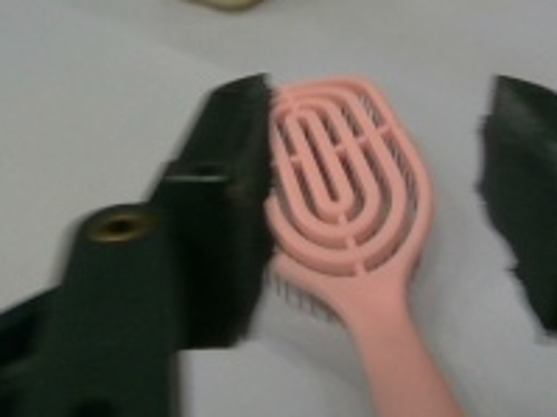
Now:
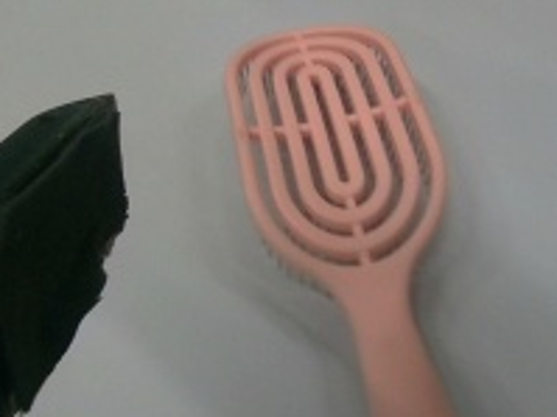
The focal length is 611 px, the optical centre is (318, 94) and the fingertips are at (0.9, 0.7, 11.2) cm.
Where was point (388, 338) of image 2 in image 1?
[387, 338]
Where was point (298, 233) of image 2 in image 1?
[296, 251]
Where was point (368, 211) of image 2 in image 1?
[359, 225]
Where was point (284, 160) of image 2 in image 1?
[278, 188]
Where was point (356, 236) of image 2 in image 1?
[350, 248]
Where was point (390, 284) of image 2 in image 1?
[386, 290]
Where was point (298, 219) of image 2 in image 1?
[295, 238]
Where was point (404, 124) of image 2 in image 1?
[389, 149]
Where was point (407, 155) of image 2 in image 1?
[393, 174]
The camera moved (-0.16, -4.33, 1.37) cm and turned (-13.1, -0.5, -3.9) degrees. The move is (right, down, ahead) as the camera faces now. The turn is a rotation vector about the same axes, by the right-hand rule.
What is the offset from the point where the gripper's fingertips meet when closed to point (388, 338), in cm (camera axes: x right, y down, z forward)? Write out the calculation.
Same point in image 1: (387, 338)
Lens distortion: small
With the camera's turn undone = (387, 338) rotated by (13.1, 0.5, 3.9) degrees = (377, 191)
Disparity in y = 191 − 338 = -147 px
Pixels from centre = 191 − 94 = 97 px
Depth = (focal length × move down − pixels from centre × move ahead) ÷ disparity = (611 × (-4.33) − 97 × 1.37) ÷ (-147) = (-2645.63 − 132.89) ÷ (-147) = -2778.52 ÷ (-147) = 18.9 cm
Right of the camera = (x − centre x) × depth ÷ focal length = (388 − 318) × 18.9 ÷ 611 = 2.2 cm
Down from the camera = (y − centre y) × depth ÷ focal length = (338 − 94) × 18.9 ÷ 611 = 7.5 cm
From the fingertips = (right, down, depth) − fingertips = (2.2, 7.5, 18.9) − (0.9, 0.7, 11.2) = (1.3, 6.8, 7.7) cm
Between the fingers? no
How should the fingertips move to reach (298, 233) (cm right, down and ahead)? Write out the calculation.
Same point in image 1: (296, 251)
Lens distortion: small
With the camera's turn undone = (296, 251) rotated by (13.1, 0.5, 3.9) degrees = (296, 106)
Disparity in y = 106 − 233 = -127 px
Pixels from centre = 106 − 94 = 12 px
Depth = (focal length × move down − pixels from centre × move ahead) ÷ disparity = (611 × (-4.33) − 12 × 1.37) ÷ (-127) = (-2645.63 − 16.44) ÷ (-127) = -2662.07 ÷ (-127) = 21.0 cm
Right of the camera = (x − centre x) × depth ÷ focal length = (298 − 318) × 21.0 ÷ 611 = -0.7 cm
Down from the camera = (y − centre y) × depth ÷ focal length = (233 − 94) × 21.0 ÷ 611 = 4.8 cm
From the fingertips = (right, down, depth) − fingertips = (-0.7, 4.8, 21.0) − (0.9, 0.7, 11.2) = (-1.6, 4.1, 9.8) cm
Between the fingers? no
